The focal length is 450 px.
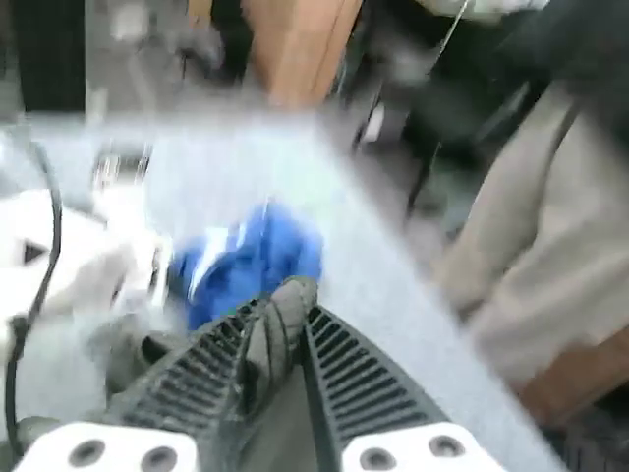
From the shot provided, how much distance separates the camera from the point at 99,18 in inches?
81.37

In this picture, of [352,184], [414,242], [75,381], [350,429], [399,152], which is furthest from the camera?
[399,152]

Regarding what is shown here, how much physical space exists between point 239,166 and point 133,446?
59.5 cm

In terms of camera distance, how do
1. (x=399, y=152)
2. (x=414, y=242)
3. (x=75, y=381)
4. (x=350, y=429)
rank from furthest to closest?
(x=399, y=152)
(x=414, y=242)
(x=75, y=381)
(x=350, y=429)

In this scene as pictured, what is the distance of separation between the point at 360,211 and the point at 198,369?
568 mm

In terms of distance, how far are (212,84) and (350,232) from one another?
1613 mm

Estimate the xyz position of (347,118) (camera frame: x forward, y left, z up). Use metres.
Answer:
(2.167, -0.190, 0.542)

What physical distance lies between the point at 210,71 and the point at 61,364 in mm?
1868

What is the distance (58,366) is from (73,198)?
0.215 metres

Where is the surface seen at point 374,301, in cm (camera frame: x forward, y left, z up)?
(54.4, -8.1, -8.7)

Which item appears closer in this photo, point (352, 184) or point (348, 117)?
point (352, 184)

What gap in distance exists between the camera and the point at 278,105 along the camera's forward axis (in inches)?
81.38

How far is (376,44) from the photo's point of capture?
2.208m

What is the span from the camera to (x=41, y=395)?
377mm

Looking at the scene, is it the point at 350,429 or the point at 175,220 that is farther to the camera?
the point at 175,220

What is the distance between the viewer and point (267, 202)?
0.613 meters

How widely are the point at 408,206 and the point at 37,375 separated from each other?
1.545m

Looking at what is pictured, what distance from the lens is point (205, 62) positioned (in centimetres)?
204.5

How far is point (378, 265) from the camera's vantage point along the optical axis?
0.586m

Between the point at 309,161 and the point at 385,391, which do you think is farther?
the point at 309,161

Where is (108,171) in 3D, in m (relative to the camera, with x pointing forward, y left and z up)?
(0.576, 0.257, 0.075)

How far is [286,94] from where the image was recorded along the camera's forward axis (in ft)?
6.899

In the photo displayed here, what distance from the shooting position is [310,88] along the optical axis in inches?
83.65
